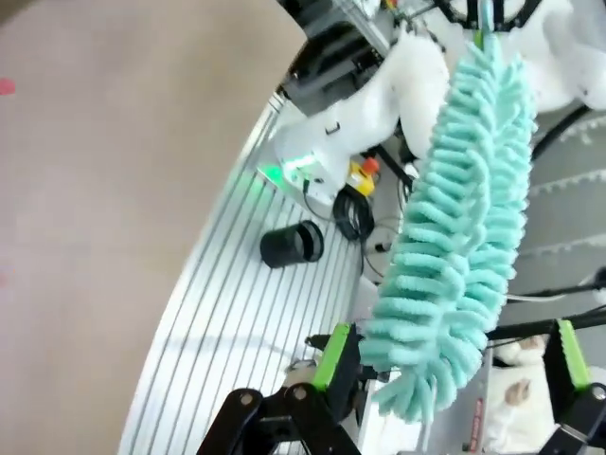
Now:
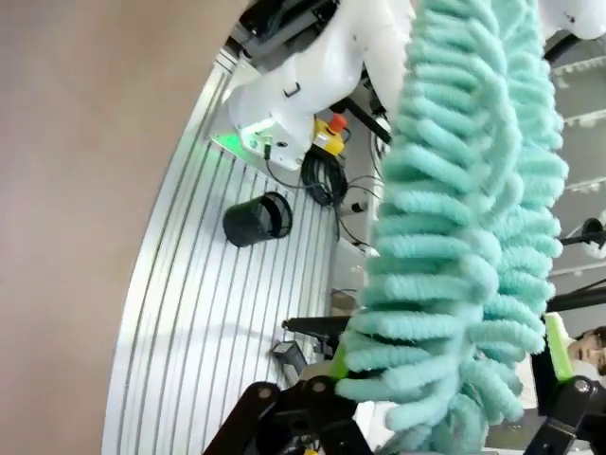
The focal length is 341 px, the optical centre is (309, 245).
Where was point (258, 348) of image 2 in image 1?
[278, 362]
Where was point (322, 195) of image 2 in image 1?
[350, 230]
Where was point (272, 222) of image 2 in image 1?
[304, 247]
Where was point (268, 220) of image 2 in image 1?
[301, 245]
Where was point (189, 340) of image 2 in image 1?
[217, 347]
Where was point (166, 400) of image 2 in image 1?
[189, 397]
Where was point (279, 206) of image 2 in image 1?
[312, 234]
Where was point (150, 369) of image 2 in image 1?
[179, 366]
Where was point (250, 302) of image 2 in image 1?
[276, 320]
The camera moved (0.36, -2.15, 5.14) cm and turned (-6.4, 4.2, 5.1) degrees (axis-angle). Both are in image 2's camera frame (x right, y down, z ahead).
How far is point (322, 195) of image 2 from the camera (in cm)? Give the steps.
In image 1: (350, 230)
Lens distortion: small
Corrected for the turn = (350, 230) rotated by (6.4, -4.2, -5.1) degrees = (322, 189)
Shift in y = 189 − 195 = -6 px, too small to triangulate
Estimated depth ≈ 74.3 cm
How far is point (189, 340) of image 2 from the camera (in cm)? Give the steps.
In image 1: (217, 347)
Lens distortion: too large to triangulate
Estimated depth ≈ 45.0 cm
